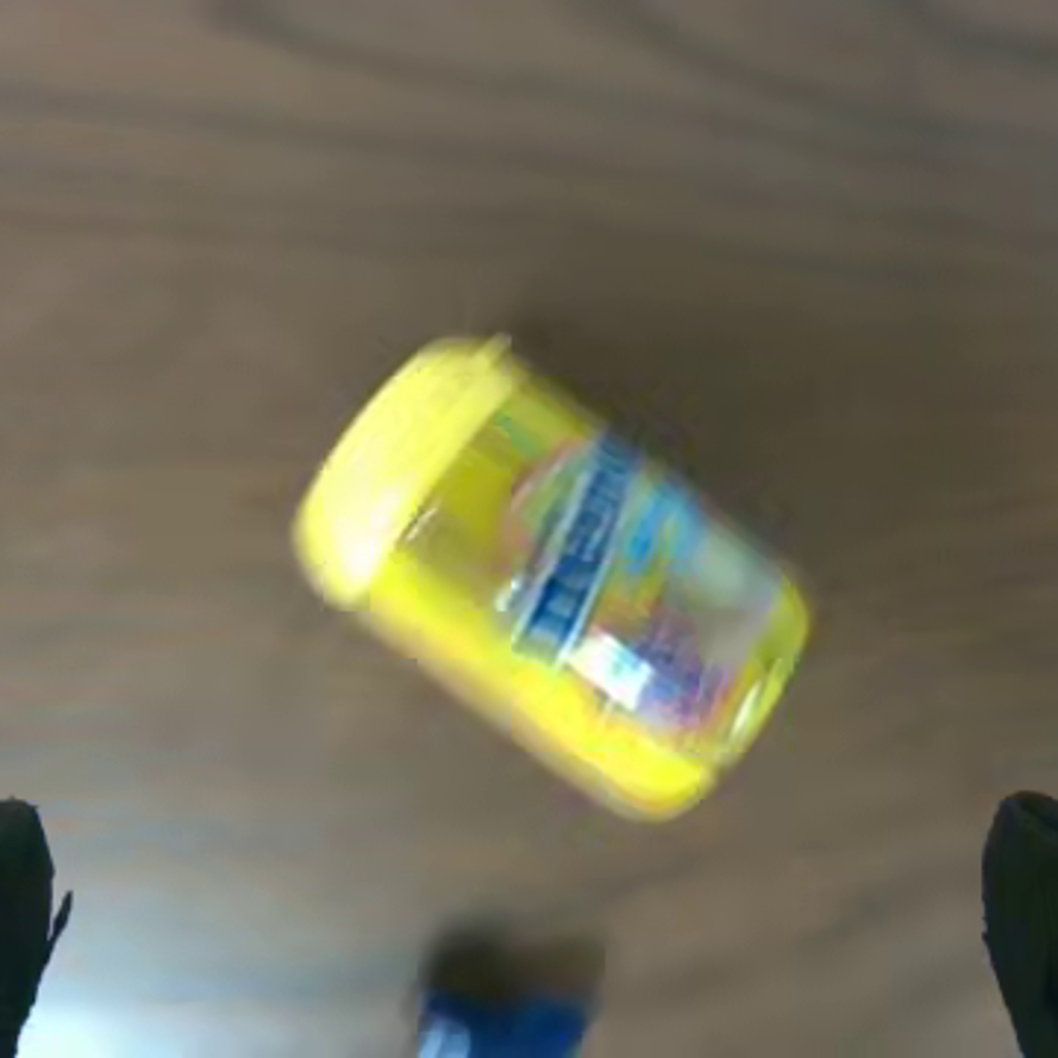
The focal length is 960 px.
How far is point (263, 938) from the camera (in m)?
0.212
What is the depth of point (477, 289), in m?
0.238
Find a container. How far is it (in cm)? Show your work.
Position in the image: (527, 556)
Opposite edges: (357, 422), (752, 737)
Apparent size = √((752 - 357)² + (737 - 422)²) = 505 px
Physical size ≈ 9.4 cm
Distance = focal length · physical size / apparent size = 960 · 9.4 / 505 = 17.9 cm
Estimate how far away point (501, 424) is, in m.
0.179
